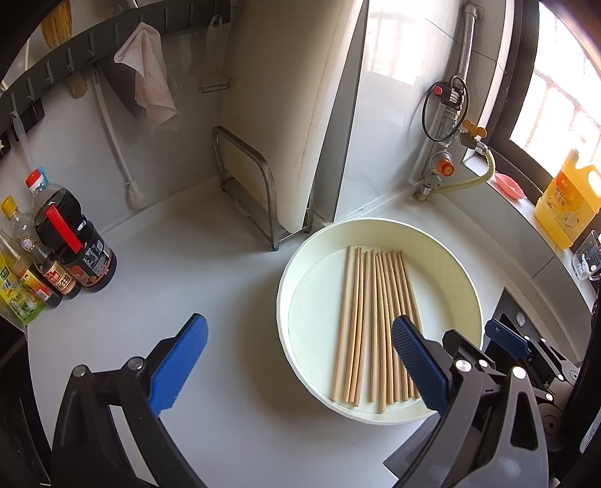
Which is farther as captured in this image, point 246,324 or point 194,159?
point 194,159

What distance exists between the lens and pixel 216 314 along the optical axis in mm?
322

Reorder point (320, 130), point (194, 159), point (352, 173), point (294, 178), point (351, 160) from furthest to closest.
point (194, 159), point (352, 173), point (351, 160), point (294, 178), point (320, 130)

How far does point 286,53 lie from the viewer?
0.190 m

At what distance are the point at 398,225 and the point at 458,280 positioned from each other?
5.35 inches

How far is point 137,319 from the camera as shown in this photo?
0.300 meters

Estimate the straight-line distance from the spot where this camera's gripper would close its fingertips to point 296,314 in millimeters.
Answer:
180

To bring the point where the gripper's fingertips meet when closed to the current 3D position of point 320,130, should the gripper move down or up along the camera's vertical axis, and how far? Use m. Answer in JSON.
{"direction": "up", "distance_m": 0.164}

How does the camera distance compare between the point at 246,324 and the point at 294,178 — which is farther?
the point at 246,324

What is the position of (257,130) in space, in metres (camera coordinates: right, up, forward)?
(-0.059, 0.166, 0.284)

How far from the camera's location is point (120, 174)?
12.52 inches

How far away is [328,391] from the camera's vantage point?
0.789 ft

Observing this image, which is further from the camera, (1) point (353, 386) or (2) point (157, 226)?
(2) point (157, 226)

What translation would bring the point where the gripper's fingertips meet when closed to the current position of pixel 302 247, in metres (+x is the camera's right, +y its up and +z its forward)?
(0.004, 0.039, 0.171)

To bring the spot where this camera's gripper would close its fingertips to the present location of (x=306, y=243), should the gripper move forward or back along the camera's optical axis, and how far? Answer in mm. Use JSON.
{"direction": "forward", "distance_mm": 175}

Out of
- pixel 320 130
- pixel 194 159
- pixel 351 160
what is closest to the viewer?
pixel 320 130

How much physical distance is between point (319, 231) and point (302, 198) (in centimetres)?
5.7

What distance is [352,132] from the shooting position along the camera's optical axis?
259 mm

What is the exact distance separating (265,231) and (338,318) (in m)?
0.193

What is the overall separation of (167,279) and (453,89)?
61.1cm

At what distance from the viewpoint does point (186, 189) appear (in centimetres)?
43.9

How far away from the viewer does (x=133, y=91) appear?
0.207 m

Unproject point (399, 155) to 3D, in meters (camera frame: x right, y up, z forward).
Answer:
(0.186, 0.179, 0.375)

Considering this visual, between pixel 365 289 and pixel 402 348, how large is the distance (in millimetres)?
236

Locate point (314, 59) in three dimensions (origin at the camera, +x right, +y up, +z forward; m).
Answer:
(0.015, 0.192, 0.172)

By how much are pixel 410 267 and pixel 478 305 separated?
0.137 metres

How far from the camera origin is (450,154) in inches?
16.08
